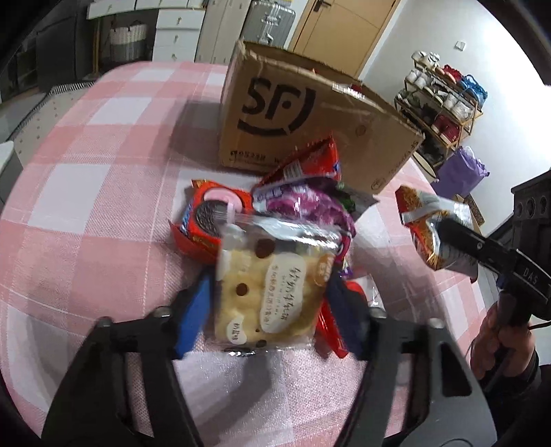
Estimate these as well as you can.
Does pixel (237,63) lie farther from the camera than pixel (117,305)? Answer in JSON.

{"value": true}

In terms of distance from the camera, does pixel (156,242) exceed pixel (305,341)? Answer in JSON.

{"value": true}

How far from pixel (305,341) is pixel (92,244) (millimetres)? Answer in JSON.

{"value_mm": 168}

